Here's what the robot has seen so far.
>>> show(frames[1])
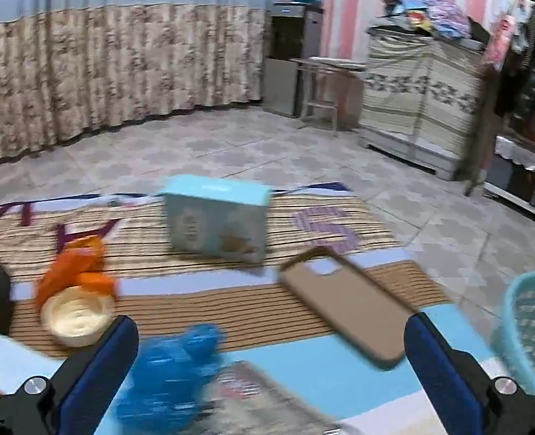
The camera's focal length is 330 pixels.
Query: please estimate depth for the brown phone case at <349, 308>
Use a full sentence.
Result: As far as I can tell, the brown phone case at <349, 308> is 28.5 centimeters from the camera.
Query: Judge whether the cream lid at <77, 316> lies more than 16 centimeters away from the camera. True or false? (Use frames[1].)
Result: True.
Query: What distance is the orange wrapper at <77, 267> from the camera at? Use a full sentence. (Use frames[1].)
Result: The orange wrapper at <77, 267> lies at roughly 26.2 centimeters from the camera.
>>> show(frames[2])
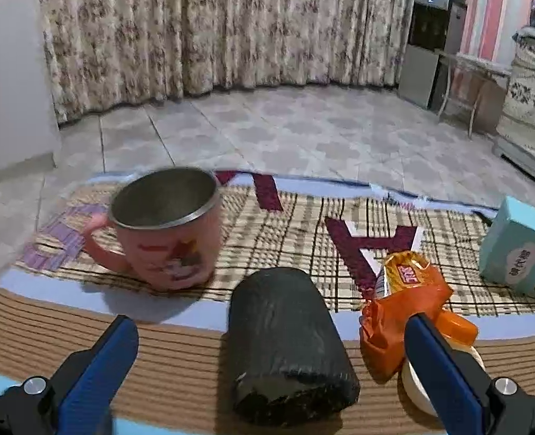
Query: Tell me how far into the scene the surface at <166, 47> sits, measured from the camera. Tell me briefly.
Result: The surface at <166, 47> sits 180.6 centimeters from the camera.
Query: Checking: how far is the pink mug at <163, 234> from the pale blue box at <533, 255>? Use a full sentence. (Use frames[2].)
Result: The actual distance between the pink mug at <163, 234> and the pale blue box at <533, 255> is close to 30.8 centimeters.
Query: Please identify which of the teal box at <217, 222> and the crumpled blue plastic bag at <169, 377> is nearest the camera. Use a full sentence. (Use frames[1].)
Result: In the comparison between the teal box at <217, 222> and the crumpled blue plastic bag at <169, 377>, the closer to the camera is the crumpled blue plastic bag.
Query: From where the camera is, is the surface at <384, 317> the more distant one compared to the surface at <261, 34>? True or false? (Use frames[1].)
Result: False.
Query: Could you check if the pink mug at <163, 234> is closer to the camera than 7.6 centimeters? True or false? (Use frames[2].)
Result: False.
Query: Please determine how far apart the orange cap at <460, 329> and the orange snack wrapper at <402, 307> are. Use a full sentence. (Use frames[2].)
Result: Taking depth into account, the orange cap at <460, 329> and the orange snack wrapper at <402, 307> are 4.8 centimeters apart.
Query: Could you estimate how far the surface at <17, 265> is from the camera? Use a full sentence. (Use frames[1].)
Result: The camera sees the surface at <17, 265> at a depth of 29.1 centimeters.
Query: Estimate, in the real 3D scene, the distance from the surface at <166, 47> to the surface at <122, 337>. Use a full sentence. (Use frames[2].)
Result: From the surface at <166, 47> to the surface at <122, 337> it is 213.0 centimeters.
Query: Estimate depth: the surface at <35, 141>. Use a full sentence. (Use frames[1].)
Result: As far as I can tell, the surface at <35, 141> is 178.6 centimeters from the camera.
